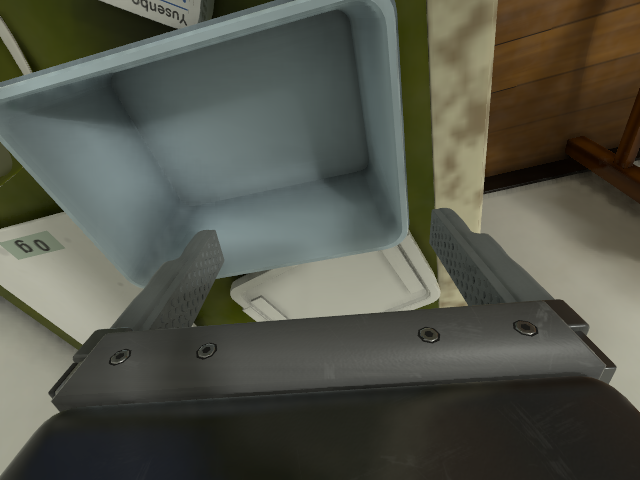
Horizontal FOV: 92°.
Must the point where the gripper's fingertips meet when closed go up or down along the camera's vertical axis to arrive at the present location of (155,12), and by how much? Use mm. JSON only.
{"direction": "up", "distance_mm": 132}

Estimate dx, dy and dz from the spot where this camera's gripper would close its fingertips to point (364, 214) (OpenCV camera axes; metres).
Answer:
(0.032, -0.017, 0.073)

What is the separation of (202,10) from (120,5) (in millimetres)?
46

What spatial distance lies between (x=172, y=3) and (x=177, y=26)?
11 millimetres

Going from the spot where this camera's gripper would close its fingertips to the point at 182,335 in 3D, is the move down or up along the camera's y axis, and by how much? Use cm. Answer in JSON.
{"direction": "down", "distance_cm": 2.6}

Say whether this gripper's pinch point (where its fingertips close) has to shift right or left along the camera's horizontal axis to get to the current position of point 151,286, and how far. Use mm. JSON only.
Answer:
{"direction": "left", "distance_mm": 67}

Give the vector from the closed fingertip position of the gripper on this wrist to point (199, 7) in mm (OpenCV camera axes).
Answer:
(-72, -134, 18)

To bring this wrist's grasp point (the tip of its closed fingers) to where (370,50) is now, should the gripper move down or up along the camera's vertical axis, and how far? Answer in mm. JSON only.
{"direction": "up", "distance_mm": 102}

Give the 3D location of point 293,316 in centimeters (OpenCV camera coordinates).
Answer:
(-3.5, 10.0, 40.5)

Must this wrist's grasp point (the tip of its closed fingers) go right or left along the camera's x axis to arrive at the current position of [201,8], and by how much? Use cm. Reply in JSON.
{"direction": "left", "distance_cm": 7.2}

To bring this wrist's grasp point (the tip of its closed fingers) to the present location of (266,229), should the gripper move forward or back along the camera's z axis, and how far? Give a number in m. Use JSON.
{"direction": "forward", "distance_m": 0.087}

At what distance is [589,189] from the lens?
93.7 centimetres

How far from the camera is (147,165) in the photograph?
0.261 meters

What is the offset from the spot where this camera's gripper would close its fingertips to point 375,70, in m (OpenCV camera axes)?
(0.028, -0.090, 0.005)

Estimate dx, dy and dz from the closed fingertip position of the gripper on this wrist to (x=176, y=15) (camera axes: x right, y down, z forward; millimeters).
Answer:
(-87, -131, 19)

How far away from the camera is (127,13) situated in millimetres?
209

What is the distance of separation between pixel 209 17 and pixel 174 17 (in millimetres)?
28

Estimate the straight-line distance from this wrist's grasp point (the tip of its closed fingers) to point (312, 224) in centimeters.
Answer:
8.0

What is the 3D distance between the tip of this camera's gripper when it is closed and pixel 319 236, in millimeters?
67

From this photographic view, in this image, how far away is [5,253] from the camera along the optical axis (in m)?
0.322
